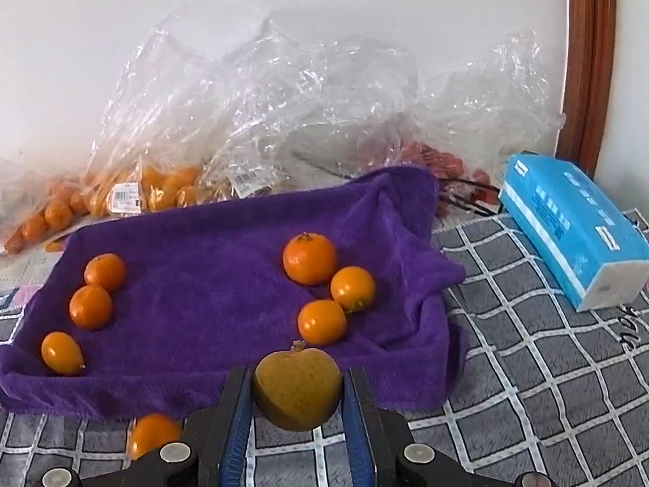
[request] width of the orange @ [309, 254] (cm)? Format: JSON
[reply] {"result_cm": 4}
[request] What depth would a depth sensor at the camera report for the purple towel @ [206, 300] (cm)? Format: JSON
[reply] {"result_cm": 33}
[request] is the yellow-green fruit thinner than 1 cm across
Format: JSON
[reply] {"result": false}
